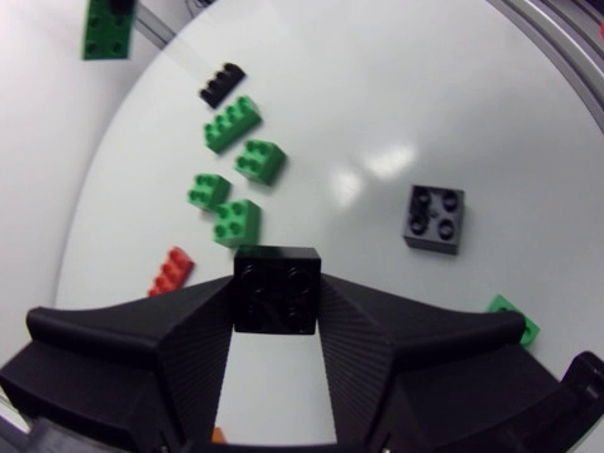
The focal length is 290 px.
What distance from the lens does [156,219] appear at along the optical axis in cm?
30.9

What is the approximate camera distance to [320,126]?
0.755 ft

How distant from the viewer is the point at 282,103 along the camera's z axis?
0.266 metres

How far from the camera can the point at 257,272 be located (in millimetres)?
99

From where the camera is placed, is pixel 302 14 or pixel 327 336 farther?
pixel 302 14

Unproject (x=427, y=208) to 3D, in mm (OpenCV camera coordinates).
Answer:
(69, -9, 146)

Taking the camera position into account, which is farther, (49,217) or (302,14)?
(49,217)

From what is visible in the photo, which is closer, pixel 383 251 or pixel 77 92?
pixel 383 251

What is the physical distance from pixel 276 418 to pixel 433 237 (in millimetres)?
149

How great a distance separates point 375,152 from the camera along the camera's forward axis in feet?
0.641

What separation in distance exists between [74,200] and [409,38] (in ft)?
2.604

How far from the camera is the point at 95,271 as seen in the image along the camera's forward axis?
365 millimetres

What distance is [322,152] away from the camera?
219mm

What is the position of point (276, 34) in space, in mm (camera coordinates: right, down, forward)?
(-30, -267, 334)

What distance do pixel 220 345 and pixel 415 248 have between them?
0.405 ft

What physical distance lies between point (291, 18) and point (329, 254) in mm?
350

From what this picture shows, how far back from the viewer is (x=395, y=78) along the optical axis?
8.19 inches

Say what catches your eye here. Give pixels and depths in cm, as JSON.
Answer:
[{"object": "black duplo brick", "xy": [277, 288], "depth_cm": 10.0}]
